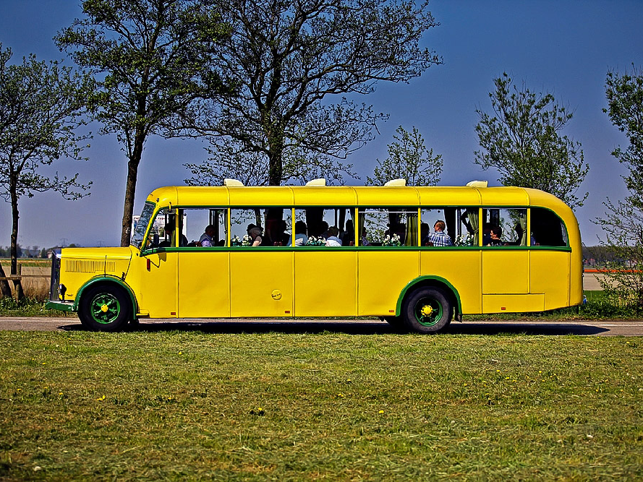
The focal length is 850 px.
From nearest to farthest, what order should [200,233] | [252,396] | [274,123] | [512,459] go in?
1. [512,459]
2. [252,396]
3. [200,233]
4. [274,123]

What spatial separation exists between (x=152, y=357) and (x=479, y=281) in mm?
7220

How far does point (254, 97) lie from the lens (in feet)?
83.1

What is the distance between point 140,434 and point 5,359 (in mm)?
5152

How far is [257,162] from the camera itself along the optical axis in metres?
24.8

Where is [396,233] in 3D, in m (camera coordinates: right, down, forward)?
(1.47, -0.16, 16.55)

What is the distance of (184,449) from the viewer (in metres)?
6.61

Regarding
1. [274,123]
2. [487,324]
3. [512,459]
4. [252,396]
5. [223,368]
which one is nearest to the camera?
[512,459]

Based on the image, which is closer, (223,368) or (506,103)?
(223,368)

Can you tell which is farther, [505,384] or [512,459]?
[505,384]

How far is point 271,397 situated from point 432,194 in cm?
874

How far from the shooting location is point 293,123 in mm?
25217

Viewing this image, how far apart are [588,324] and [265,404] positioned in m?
13.4

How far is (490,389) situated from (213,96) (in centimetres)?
1701

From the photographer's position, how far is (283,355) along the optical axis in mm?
12358

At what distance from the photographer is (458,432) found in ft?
23.9

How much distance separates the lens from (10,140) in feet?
76.9

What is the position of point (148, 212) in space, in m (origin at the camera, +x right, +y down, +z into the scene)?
(-3.35, -0.56, 16.37)

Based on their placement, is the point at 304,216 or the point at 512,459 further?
the point at 304,216

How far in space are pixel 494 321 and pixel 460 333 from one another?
3.95 m

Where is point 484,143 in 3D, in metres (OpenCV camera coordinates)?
(5.36, -3.20, 27.75)

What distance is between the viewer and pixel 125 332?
1569cm

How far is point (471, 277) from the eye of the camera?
54.4ft
